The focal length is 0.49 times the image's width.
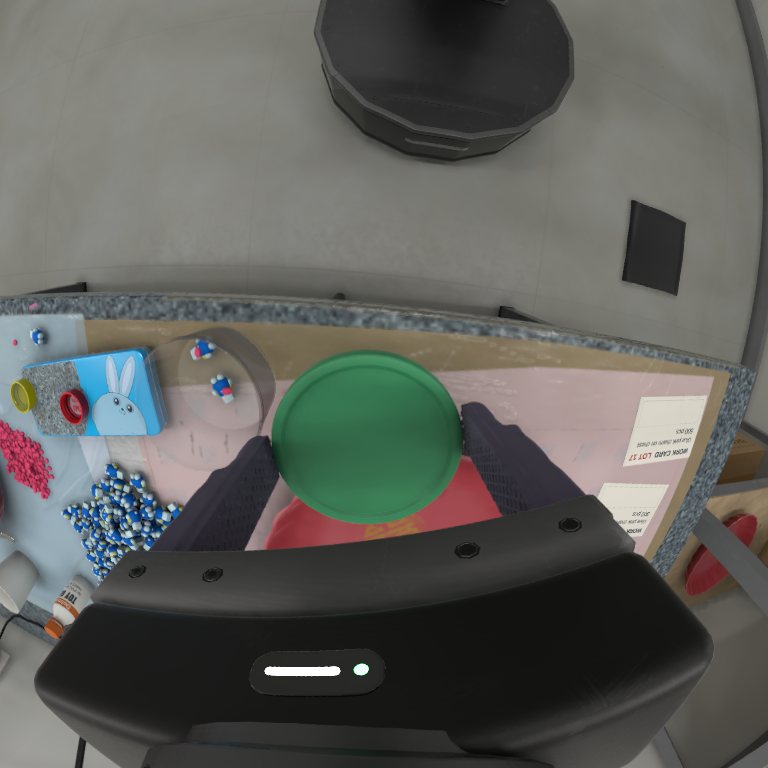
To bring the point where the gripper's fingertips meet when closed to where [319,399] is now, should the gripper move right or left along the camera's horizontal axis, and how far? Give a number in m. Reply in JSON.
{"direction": "left", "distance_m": 0.021}

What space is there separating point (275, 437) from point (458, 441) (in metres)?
0.089

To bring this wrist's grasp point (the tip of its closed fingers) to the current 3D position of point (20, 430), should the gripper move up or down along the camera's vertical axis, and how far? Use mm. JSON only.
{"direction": "down", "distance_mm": 21}

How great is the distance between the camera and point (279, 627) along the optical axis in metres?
0.049

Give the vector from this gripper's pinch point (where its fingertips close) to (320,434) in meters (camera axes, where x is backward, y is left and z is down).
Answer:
(0.005, 0.022, -0.005)

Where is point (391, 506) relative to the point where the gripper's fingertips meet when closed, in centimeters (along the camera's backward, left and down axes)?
(-0.9, -1.2, 3.6)

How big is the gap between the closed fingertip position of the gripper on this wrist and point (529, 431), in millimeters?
160

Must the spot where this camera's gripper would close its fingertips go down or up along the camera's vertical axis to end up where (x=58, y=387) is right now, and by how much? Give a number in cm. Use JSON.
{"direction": "up", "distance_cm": 2.6}

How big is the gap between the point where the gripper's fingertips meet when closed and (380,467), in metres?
0.014

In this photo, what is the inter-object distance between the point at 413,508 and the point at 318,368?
3.51 inches

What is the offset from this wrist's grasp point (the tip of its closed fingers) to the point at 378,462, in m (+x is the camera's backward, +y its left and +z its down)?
(0.000, -0.006, 0.010)

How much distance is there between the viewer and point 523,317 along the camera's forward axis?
2.738 feet

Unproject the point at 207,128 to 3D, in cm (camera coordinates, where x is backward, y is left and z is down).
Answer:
(-80.0, 49.0, -70.9)

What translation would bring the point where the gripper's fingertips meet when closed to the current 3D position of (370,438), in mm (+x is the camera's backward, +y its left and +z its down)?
(4, -2, -3)

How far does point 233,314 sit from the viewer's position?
9.71 inches

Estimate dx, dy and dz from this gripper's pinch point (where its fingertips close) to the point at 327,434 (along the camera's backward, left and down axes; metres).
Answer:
(0.005, 0.019, -0.005)

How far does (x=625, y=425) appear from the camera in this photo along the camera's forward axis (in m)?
0.287

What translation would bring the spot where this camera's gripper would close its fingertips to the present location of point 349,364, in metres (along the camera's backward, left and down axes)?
(0.018, 0.007, -0.037)

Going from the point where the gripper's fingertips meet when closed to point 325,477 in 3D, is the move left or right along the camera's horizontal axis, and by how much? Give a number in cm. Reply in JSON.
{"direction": "left", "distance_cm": 2.1}

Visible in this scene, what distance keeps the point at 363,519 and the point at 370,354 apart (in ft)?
0.295
